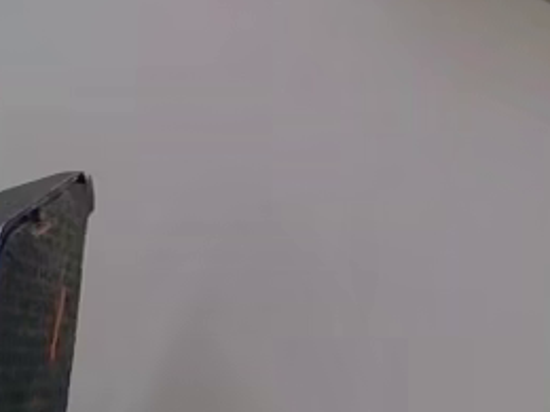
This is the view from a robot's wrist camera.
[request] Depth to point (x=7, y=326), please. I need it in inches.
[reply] Around 2.8 in
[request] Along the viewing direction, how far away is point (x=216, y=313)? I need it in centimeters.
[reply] Around 13.0 cm
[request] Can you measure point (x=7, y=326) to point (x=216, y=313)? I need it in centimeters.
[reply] Around 6.0 cm
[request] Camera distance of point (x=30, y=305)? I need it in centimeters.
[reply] Around 7.8 cm
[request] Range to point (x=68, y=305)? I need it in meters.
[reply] Around 0.091 m
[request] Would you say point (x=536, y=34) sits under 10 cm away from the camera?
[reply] No
